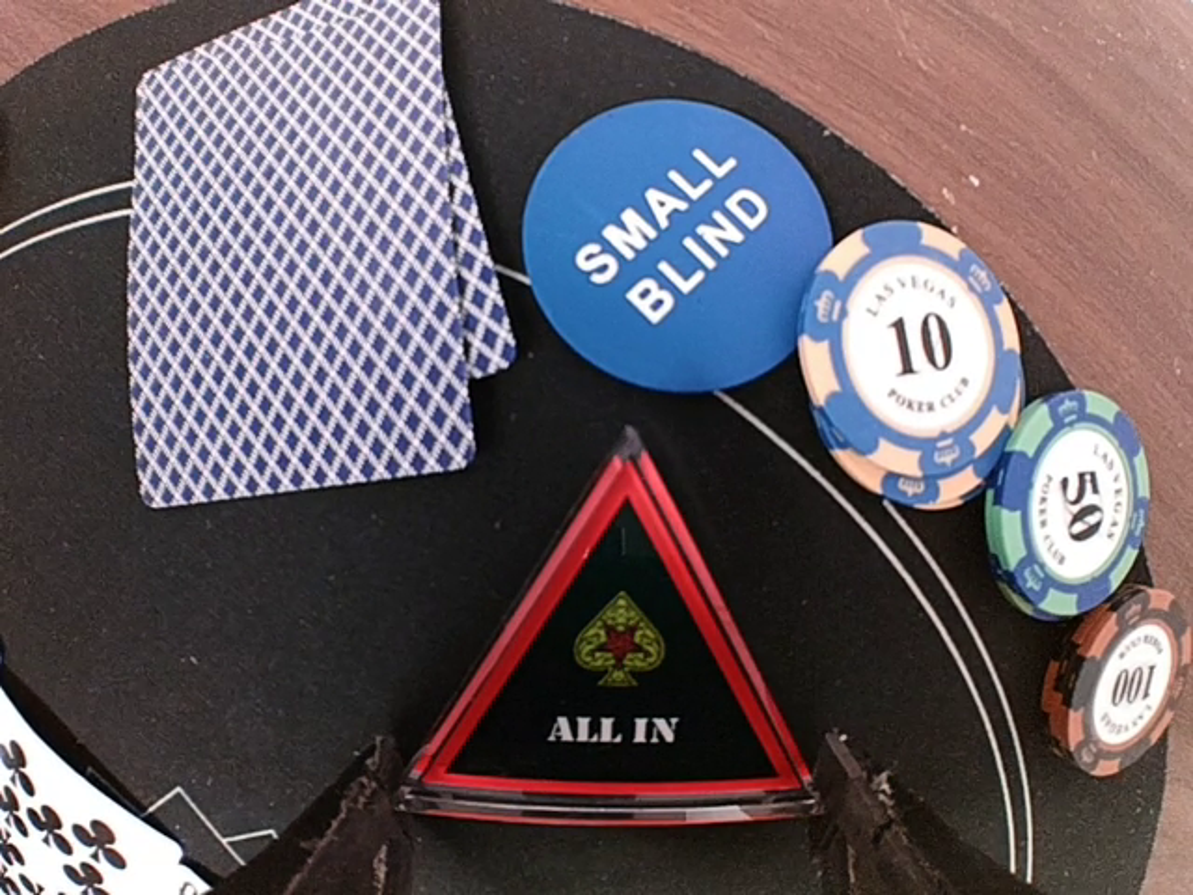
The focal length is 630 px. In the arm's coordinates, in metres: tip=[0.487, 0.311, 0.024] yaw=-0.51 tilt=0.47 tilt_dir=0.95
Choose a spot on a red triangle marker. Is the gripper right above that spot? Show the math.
Red triangle marker: pixel (616, 707)
Spot straight below the gripper: (615, 781)
Gap right in the image ~ 0.000 m
Gap up in the image ~ 0.015 m
Image right, in the arm's axes = (cos(yaw), sin(yaw)) = (cos(-0.51), sin(-0.51)) = (0.873, -0.488)
Image up, in the arm's axes = (-sin(yaw), cos(yaw)) = (0.488, 0.873)
Move = gap right * image right + gap up * image up = 0.000 * (0.873, -0.488) + 0.015 * (0.488, 0.873) = (0.007, 0.013) m
New position = tip + move = (0.487, 0.311) + (0.007, 0.013) = (0.494, 0.324) m
Distance to move = sqrt(0.007**2 + 0.013**2) = 0.015 m
Lined up (within 0.02 m)? 0.015 < 0.02, so yes
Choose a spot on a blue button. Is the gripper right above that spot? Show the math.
Blue button: pixel (677, 234)
Spot straight below the gripper: (615, 781)
Gap right in the image ~ 0.011 m
Gap up in the image ~ 0.085 m
Image right, in the arm's axes = (cos(yaw), sin(yaw)) = (cos(-0.51), sin(-0.51)) = (0.873, -0.488)
Image up, in the arm's axes = (-sin(yaw), cos(yaw)) = (0.488, 0.873)
Move = gap right * image right + gap up * image up = 0.011 * (0.873, -0.488) + 0.085 * (0.488, 0.873) = (0.051, 0.069) m
New position = tip + move = (0.487, 0.311) + (0.051, 0.069) = (0.538, 0.380) m
Distance to move = sqrt(0.051**2 + 0.069**2) = 0.086 m
Lined up (within 0.02 m)? 0.086 >= 0.02, so no
